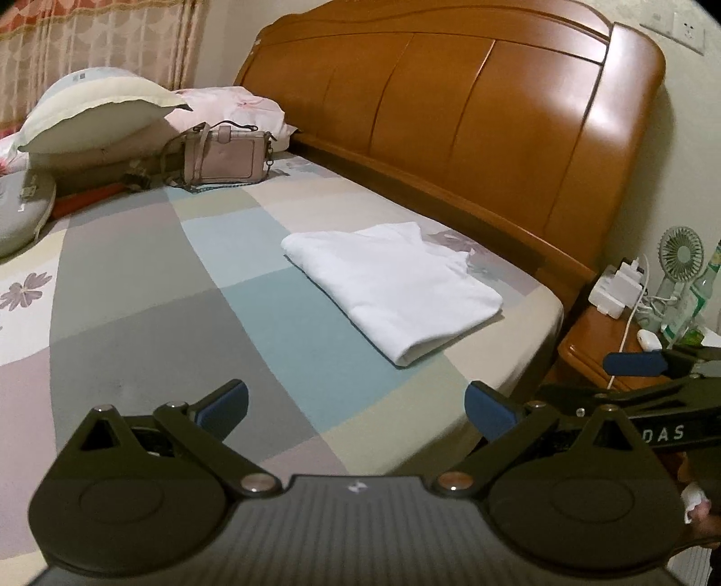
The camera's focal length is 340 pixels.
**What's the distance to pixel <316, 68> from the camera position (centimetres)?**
94.1 centimeters.

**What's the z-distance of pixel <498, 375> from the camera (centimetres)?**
35.9 centimeters.

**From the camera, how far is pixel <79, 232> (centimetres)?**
45.6 centimeters.

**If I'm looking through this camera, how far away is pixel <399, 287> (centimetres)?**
41.6 centimeters.

